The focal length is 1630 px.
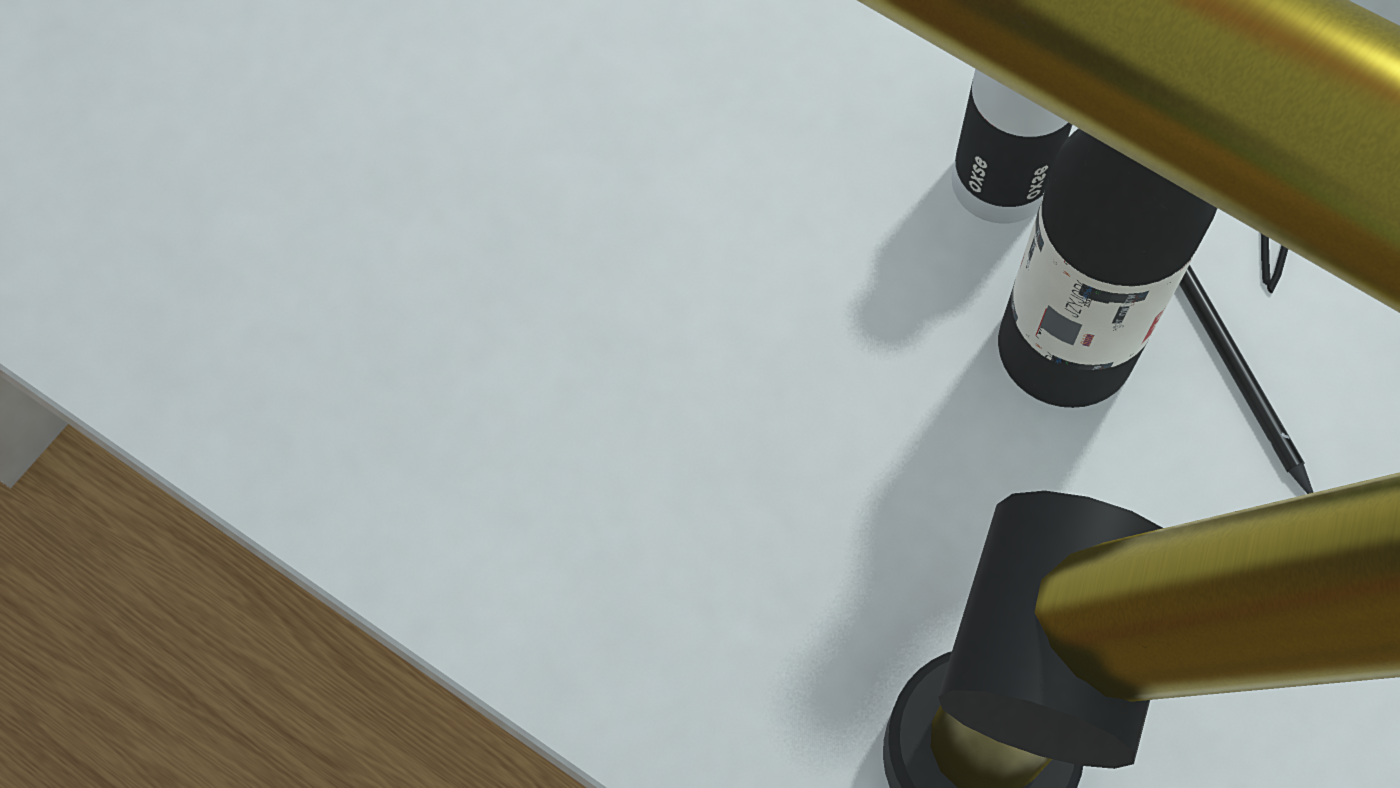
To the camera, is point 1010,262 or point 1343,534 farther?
point 1010,262

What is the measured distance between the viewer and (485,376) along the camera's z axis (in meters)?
0.716

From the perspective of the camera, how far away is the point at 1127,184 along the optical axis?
55.6 centimetres

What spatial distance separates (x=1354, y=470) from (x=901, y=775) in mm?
242

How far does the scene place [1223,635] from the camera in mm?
378

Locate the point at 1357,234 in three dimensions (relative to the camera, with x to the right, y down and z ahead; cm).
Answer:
(11.3, -2.7, 27.9)

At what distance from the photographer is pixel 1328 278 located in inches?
28.51

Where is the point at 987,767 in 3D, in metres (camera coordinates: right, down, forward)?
(0.099, 0.128, 0.558)

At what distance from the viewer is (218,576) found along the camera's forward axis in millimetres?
1600

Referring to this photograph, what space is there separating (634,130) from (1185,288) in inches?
10.27

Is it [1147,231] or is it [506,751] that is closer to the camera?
[1147,231]

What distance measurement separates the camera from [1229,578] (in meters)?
0.374

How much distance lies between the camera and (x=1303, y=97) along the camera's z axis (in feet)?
0.914

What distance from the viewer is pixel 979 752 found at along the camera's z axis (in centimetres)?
54.6

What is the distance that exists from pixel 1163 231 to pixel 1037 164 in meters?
0.134

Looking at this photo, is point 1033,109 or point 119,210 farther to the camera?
point 119,210

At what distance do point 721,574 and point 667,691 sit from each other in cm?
5.4
